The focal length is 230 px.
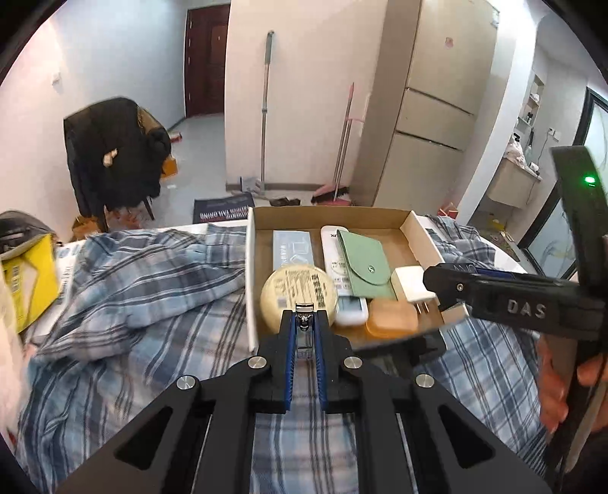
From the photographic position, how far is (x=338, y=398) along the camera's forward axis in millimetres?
65

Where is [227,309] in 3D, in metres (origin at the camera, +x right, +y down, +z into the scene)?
(-0.081, 0.057, 0.236)

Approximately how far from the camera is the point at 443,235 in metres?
0.383

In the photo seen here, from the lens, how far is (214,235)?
0.970 ft

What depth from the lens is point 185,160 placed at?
6.624 feet

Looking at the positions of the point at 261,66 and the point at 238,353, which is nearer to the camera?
the point at 238,353

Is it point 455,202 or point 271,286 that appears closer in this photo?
point 271,286

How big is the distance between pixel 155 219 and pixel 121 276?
1.463 metres

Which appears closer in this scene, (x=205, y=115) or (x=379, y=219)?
(x=379, y=219)

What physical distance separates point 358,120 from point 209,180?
1.251 meters

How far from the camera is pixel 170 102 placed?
250.5 cm

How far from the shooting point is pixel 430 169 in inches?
46.05

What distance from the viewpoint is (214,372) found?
190 millimetres

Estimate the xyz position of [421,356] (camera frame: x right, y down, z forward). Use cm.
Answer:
(11.5, 9.7, 19.2)

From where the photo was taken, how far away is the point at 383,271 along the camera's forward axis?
0.282 m

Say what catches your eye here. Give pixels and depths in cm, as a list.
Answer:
- small metal nail clipper (305, 323): 12.1 cm
- green pouch (367, 264): 27.6 cm
- round yellow tin (298, 295): 20.3 cm
- cardboard box (252, 273): 23.6 cm
- pale blue pack (292, 249): 27.3 cm
- white remote (342, 273): 26.4 cm

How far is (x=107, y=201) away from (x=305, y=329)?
1455mm

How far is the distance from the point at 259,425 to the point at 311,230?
247 mm
